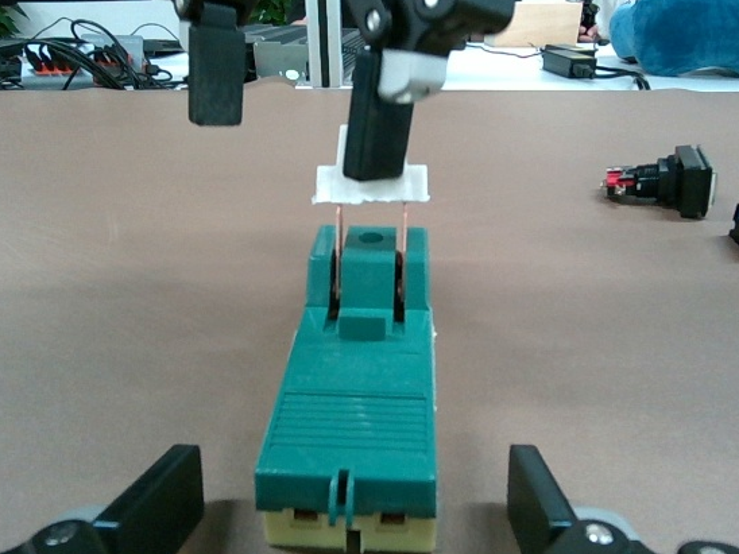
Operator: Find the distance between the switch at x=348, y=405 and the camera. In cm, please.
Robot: ~14.0 centimeters
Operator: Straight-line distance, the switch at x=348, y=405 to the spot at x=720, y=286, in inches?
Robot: ~8.3 inches
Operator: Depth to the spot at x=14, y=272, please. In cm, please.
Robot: ~27.0 centimeters
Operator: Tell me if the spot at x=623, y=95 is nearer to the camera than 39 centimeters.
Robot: No
